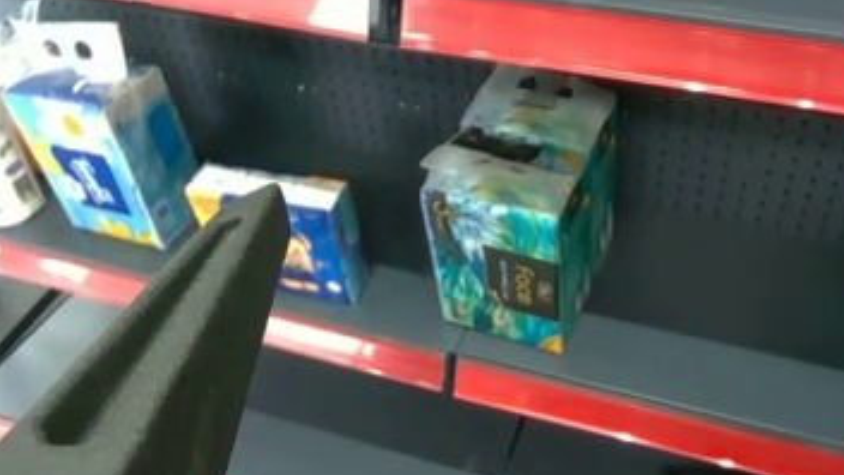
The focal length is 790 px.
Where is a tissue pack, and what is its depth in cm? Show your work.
Position in the image: (99, 125)
Edge pixels: (75, 72), (162, 246)
Apparent size = √((162 − 75)² + (246 − 72)²) = 195 px
Actual size ≈ 18.8 cm
Depth = focal length × actual size / apparent size = 790 × 18.8 / 195 = 76.2 cm
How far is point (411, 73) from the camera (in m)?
0.890
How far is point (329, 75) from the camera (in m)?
0.925
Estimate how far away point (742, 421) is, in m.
0.707
